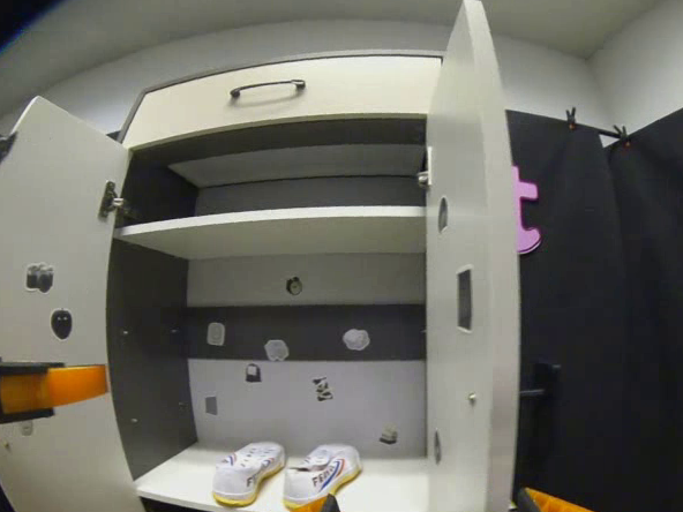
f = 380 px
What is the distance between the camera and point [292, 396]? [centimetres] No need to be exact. Approx. 71 centimetres
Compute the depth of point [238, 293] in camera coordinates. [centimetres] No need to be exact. Approx. 77 centimetres
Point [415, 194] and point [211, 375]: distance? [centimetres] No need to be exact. Approx. 63 centimetres
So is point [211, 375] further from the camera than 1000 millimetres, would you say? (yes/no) No
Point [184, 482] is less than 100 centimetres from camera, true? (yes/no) Yes
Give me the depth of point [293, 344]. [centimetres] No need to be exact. Approx. 73 centimetres
